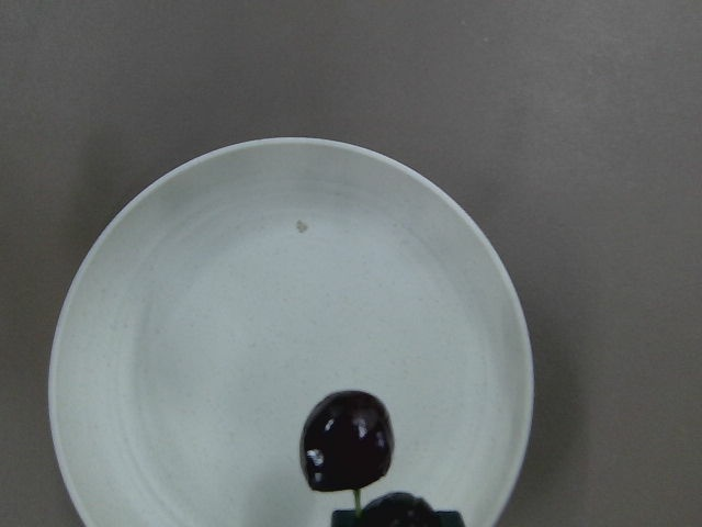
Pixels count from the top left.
| depth margin the spot at pixel (106, 54) over the spot at pixel (622, 458) | 55 mm |
| closest to lens, the spot at pixel (482, 34) or the spot at pixel (580, 500) | the spot at pixel (580, 500) |
| the spot at pixel (103, 221) camera range | 254 mm |
| viewer distance to the spot at pixel (436, 304) | 226 mm |
| the spot at pixel (405, 338) z-depth | 227 mm |
| 3D dist the spot at pixel (436, 304) to the spot at pixel (622, 458) | 102 mm |
